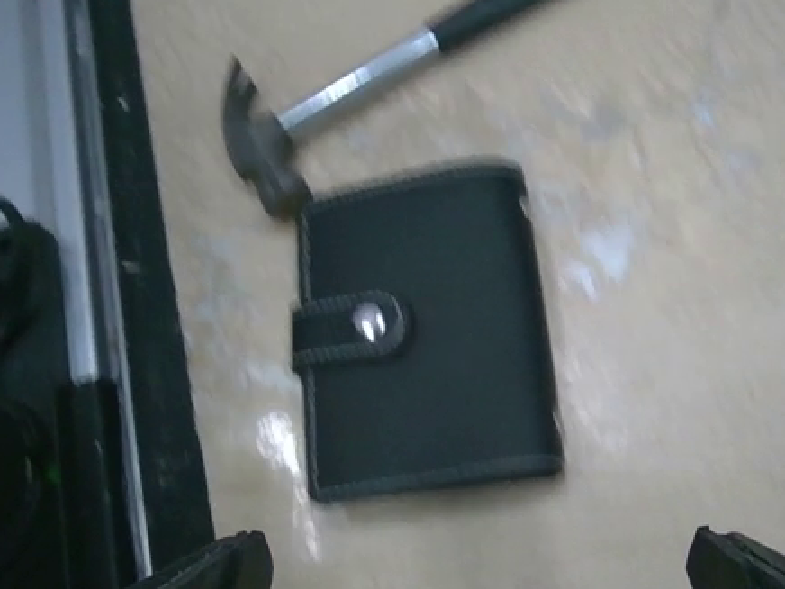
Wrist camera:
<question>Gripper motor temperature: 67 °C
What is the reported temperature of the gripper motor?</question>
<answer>67 °C</answer>
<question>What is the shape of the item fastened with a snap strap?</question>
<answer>It is roughly rectangular.</answer>
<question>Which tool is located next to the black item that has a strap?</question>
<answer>A claw hammer is next to the black item.</answer>
<question>Question for the scene: gripper goes 5.3 centimeters ahead in its facing direction — is the card holder seen at (429, 334) still beyond it? Answer yes or no.</question>
<answer>Yes</answer>
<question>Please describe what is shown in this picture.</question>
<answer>A black case with a stitched edge and a metal snap lies on a shiny beige surface beside a claw hammer, with dark and grey equipment along the left side.</answer>
<question>Quick one: lateral offset from the jaws to the card holder seen at (429, 334)?</question>
<answer>Left: 1.6 centimeters</answer>
